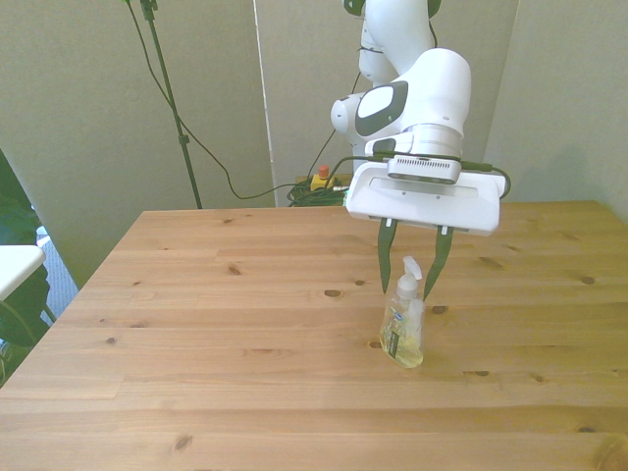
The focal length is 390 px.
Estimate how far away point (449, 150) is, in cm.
49.7
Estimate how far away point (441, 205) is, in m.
0.500
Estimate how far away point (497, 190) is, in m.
0.485
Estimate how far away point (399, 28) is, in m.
0.654
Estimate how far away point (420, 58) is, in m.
0.548
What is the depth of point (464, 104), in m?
0.516
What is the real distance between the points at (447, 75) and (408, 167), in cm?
13.0
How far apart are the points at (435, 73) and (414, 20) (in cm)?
20.1
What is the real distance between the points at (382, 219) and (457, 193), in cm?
10.2
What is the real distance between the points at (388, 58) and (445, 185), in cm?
32.2
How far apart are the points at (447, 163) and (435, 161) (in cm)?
1.6
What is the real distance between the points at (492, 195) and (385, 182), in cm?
13.6
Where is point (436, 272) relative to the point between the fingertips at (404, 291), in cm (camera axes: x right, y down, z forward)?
3.6, -2.7, -1.6
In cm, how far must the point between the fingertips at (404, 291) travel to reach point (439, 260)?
6.0
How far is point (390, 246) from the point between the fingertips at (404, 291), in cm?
6.2
